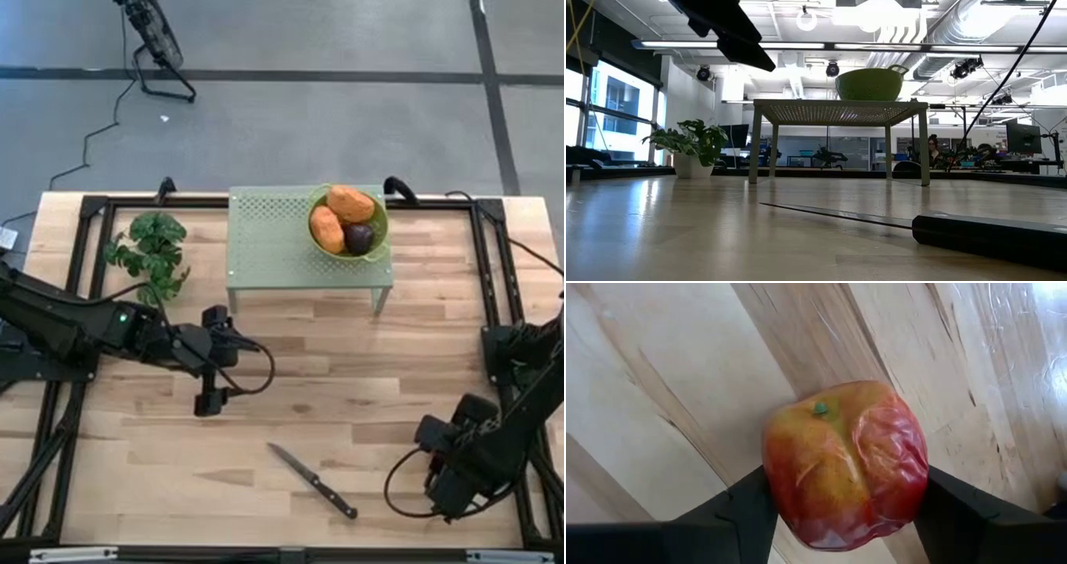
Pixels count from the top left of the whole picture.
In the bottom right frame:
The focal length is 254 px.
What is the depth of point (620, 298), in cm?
9.8
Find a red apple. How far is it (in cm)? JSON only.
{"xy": [844, 464], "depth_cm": 7.5}
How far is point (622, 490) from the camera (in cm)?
11.8
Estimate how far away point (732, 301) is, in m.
0.106
